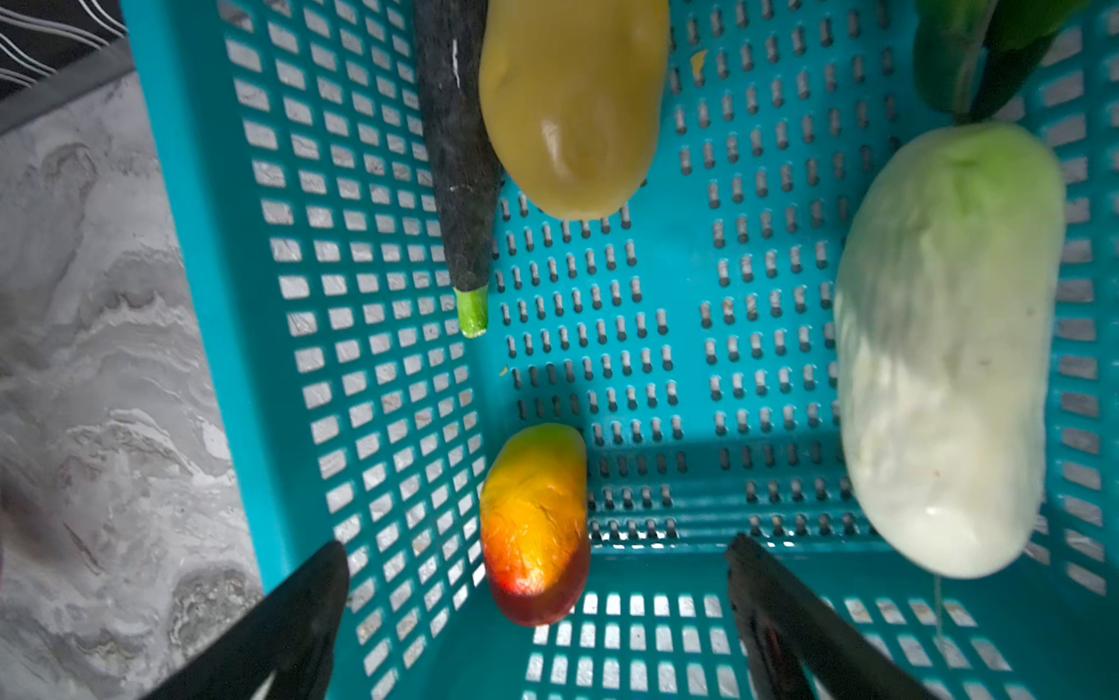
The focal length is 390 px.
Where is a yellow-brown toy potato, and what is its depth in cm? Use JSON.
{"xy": [573, 56], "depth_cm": 12.0}
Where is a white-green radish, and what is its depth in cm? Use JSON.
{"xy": [946, 287], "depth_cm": 10.9}
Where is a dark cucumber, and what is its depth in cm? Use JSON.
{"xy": [452, 166], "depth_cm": 16.1}
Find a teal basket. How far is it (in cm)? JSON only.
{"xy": [662, 333], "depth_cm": 17.6}
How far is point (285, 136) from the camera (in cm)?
12.3
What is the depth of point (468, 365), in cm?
18.7
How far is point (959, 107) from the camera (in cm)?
11.1
